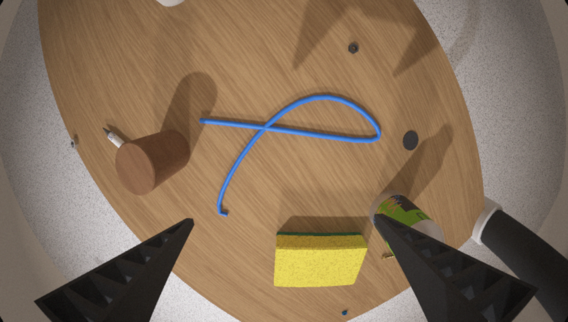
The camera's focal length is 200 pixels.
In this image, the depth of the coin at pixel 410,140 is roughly twenty centimetres.
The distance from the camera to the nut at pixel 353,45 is seventeen centimetres.
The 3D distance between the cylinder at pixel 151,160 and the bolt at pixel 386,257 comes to thirty-one centimetres.
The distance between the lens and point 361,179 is twenty-two centimetres.
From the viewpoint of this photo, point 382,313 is one hundred forty-two centimetres away.
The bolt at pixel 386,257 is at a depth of twenty-five centimetres.
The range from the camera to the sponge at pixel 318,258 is twenty-one centimetres.
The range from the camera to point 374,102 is nineteen centimetres.
